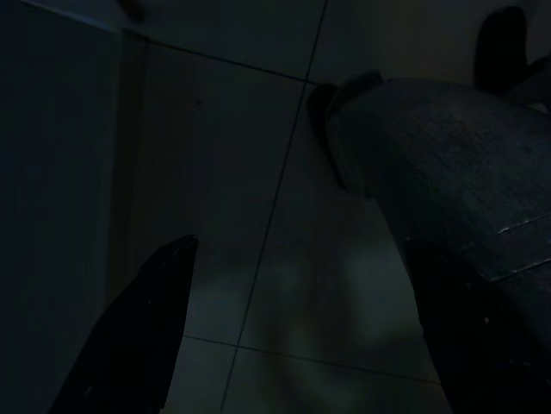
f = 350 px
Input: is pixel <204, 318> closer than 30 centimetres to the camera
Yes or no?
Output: no
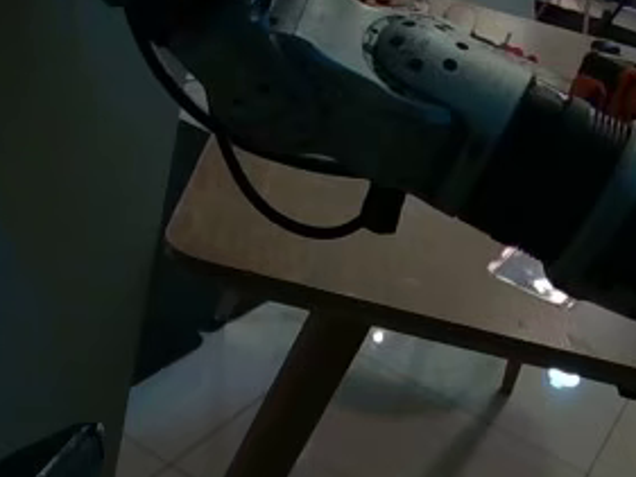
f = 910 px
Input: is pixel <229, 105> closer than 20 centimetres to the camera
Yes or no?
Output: no
